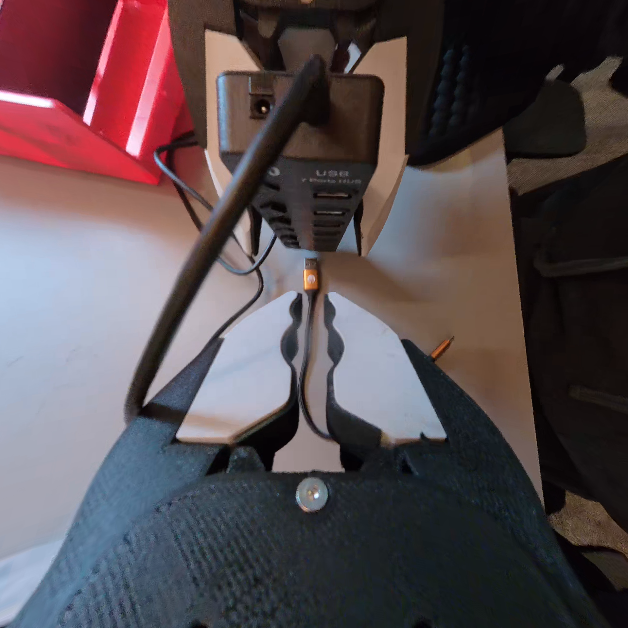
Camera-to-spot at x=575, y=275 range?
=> 0.218 meters
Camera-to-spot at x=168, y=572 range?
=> 0.041 meters
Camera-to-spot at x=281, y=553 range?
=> 0.043 meters
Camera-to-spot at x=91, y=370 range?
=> 0.244 meters
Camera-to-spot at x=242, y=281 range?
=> 0.253 meters
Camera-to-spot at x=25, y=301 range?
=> 0.249 meters
